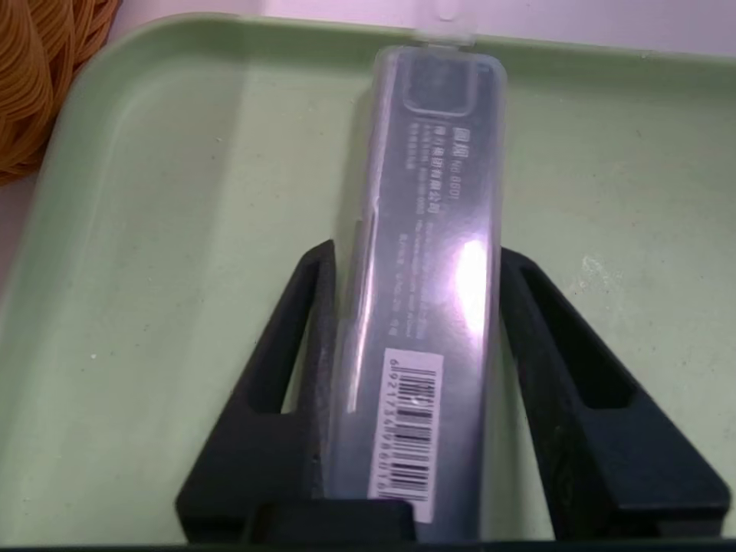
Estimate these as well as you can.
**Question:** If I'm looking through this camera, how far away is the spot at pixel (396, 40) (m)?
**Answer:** 0.142

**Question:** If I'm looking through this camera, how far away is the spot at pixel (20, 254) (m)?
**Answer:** 0.120

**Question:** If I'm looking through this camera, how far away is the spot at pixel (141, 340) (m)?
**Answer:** 0.124

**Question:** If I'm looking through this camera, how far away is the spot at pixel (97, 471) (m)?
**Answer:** 0.114

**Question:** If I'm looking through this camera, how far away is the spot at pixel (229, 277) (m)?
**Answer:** 0.129

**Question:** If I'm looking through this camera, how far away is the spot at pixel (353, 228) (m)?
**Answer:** 0.133

